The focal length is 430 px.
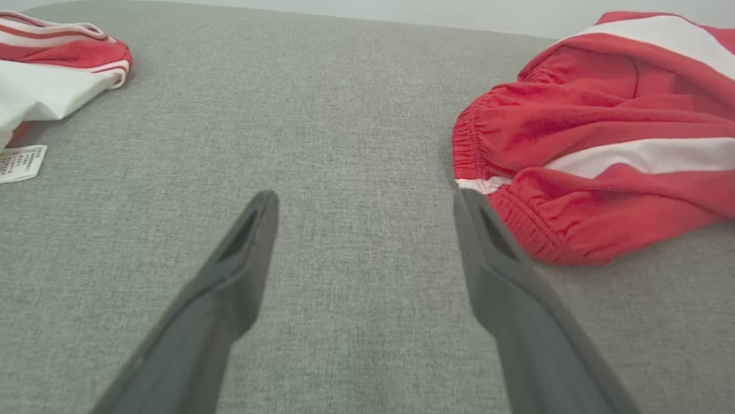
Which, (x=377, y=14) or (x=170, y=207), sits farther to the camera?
(x=377, y=14)

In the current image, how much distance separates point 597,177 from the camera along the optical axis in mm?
212

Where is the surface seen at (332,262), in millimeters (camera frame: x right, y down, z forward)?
(-16, 26, 199)

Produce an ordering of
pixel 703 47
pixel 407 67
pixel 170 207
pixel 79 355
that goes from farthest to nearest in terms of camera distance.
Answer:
pixel 407 67, pixel 703 47, pixel 170 207, pixel 79 355

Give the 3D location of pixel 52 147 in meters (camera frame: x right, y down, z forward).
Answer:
(-0.176, -0.033, 0.232)

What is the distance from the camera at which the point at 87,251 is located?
0.190 m

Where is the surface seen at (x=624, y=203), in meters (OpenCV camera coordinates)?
(0.122, -0.002, 0.202)

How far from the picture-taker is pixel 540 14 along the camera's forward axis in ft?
2.064

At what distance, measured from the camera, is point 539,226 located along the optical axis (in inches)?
7.92

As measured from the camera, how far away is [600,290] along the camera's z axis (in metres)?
0.206

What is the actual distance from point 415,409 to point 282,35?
322 mm

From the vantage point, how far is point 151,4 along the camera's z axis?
1.432ft

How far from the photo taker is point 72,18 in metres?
0.392

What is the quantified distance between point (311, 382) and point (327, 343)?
1.6cm

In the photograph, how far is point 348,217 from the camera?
0.710ft

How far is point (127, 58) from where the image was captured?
0.919 feet

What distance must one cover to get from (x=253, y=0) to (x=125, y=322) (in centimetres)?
55.1

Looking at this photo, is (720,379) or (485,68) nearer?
(720,379)

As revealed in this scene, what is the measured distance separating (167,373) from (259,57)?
0.306 m

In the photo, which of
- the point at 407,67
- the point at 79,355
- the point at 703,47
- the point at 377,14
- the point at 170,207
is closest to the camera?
the point at 79,355

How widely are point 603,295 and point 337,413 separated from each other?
0.135 m

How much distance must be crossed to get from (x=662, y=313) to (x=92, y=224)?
273mm
